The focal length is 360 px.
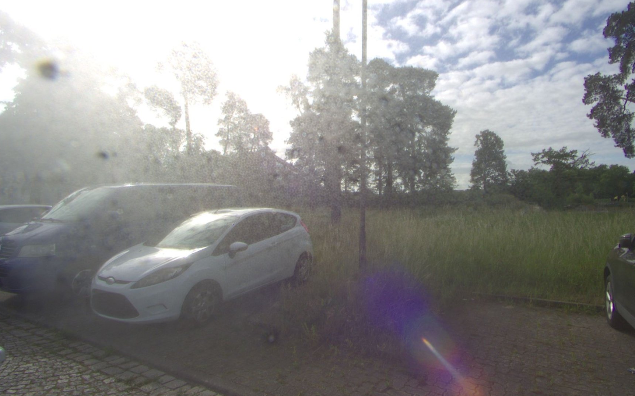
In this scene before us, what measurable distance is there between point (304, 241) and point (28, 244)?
4.29 meters

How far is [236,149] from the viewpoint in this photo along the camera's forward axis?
228 feet

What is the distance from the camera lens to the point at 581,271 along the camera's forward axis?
238 inches

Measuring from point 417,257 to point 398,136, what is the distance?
48896 millimetres

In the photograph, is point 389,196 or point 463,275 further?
point 389,196

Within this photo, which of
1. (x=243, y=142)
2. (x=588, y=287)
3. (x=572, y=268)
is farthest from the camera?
(x=243, y=142)

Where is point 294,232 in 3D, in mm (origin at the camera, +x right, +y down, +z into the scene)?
(-423, 616, 6694)

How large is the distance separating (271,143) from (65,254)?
193ft

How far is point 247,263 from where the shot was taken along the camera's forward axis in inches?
214

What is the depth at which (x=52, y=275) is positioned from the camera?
18.0ft

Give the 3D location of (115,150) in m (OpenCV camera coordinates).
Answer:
(-22.10, -4.96, 40.33)

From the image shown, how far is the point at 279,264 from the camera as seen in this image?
6174 millimetres

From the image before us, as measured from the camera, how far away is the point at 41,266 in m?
5.38

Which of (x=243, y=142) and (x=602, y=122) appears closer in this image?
(x=602, y=122)

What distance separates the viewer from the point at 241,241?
20.6 feet

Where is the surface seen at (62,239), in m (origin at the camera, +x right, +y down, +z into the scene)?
(-3.88, 0.61, 5.59)

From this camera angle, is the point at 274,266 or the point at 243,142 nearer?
the point at 274,266

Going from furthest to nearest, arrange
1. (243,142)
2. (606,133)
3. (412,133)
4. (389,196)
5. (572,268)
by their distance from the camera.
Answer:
(243,142), (389,196), (412,133), (606,133), (572,268)

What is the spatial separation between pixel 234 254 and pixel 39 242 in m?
2.98

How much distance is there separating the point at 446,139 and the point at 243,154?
38.5 m

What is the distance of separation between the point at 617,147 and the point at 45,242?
4751 cm

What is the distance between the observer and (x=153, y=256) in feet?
15.8

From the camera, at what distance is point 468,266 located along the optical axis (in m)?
6.75
